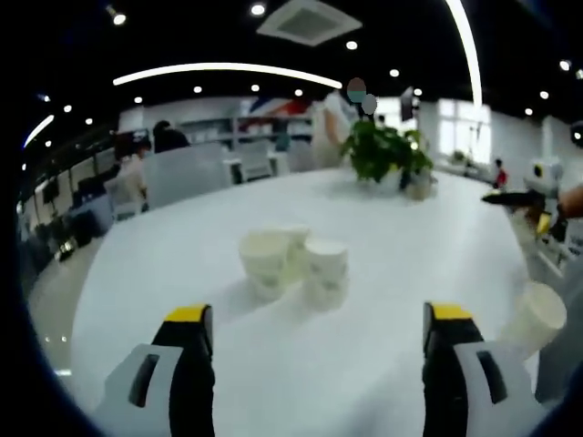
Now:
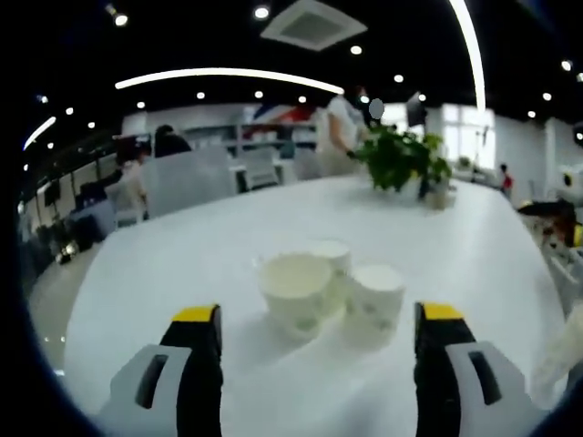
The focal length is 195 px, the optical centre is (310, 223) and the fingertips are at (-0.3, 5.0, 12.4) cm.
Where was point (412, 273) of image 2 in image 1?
[388, 263]
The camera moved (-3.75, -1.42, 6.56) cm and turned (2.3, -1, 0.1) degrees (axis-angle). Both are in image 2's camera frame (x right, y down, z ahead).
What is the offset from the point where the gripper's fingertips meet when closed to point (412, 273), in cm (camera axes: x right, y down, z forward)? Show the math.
Match in image 1: (388, 263)
Lens distortion: too large to triangulate
Depth by eye ≈ 29.3 cm
Right of the camera ≈ 17.3 cm
Down from the camera ≈ 8.5 cm
From the fingertips = (right, down, depth) - fingertips = (17.3, 8.5, 29.3) - (-0.3, 5.0, 12.4) = (17.6, 3.5, 16.9) cm
Between the fingers? no
